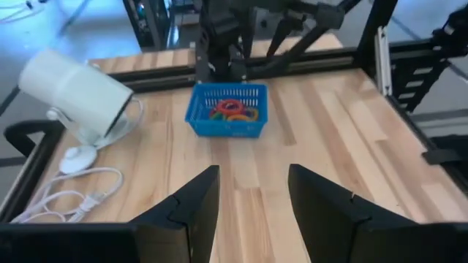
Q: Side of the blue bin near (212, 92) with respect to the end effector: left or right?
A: Left
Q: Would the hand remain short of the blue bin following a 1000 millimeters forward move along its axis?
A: No
